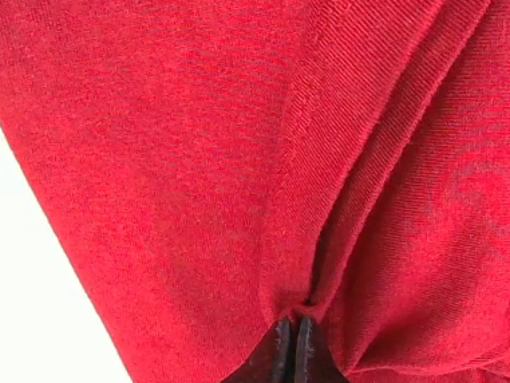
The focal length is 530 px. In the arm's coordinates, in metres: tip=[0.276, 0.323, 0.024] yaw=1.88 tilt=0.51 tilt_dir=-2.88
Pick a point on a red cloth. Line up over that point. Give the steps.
Red cloth: at (454, 154)
Where the gripper would land: (295, 324)
Error right in the image ≈ 0.039 m
Error up in the image ≈ 0.052 m
Image right, in the arm's axes = (cos(yaw), sin(yaw)) = (cos(1.88), sin(1.88)) = (-0.304, 0.953)
Image up, in the arm's axes = (-sin(yaw), cos(yaw)) = (-0.953, -0.304)
Move = error right × image right + error up × image up = 0.039 × (-0.304, 0.953) + 0.052 × (-0.953, -0.304) = (-0.061, 0.021) m
New position = tip + move = (0.276, 0.323) + (-0.061, 0.021) = (0.215, 0.344) m
Length of the move = √((-0.061)² + 0.021²) = 0.065 m
Already lined up (within 0.02 m)? 0.065 ≥ 0.02, so no
